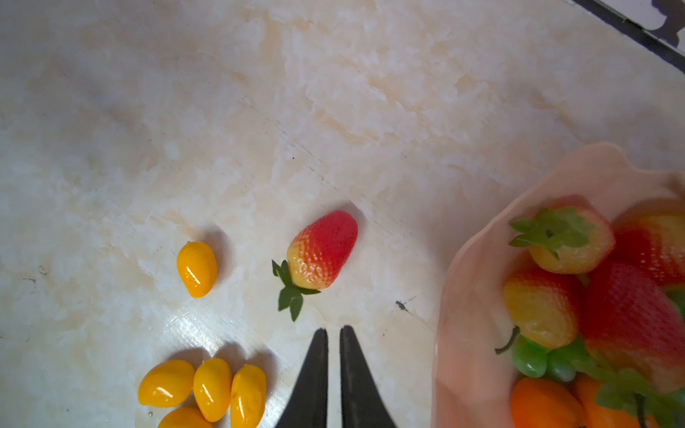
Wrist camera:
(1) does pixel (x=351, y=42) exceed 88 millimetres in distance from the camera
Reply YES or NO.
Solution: YES
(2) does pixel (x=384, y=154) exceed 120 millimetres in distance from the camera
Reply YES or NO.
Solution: YES
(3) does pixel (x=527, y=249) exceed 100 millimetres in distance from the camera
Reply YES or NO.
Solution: YES
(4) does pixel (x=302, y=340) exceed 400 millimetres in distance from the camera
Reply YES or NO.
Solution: NO
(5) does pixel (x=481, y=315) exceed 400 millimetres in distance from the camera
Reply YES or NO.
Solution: NO
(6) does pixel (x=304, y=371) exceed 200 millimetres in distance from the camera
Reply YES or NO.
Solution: NO
